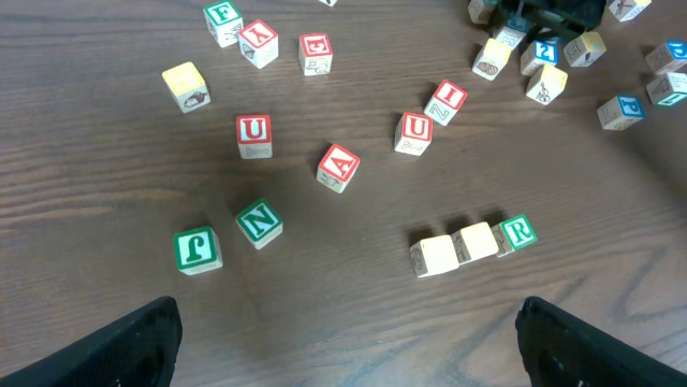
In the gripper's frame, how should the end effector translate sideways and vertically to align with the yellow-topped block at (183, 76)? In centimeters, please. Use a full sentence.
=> It's 15.2 cm left and 2.8 cm up in the gripper's frame.
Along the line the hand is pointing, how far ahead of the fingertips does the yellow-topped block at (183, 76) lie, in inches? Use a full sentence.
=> The fingertips would draw even with the yellow-topped block at (183, 76) after a forward move of 10.5 in.
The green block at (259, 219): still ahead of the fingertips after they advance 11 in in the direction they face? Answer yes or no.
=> No.
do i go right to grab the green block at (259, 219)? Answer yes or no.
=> No.
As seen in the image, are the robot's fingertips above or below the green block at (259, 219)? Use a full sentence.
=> In the image, the robot's fingertips are below the green block at (259, 219).
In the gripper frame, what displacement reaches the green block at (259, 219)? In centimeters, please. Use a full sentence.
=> It's 7.1 cm left, 7.4 cm down and 18.0 cm forward in the gripper's frame.
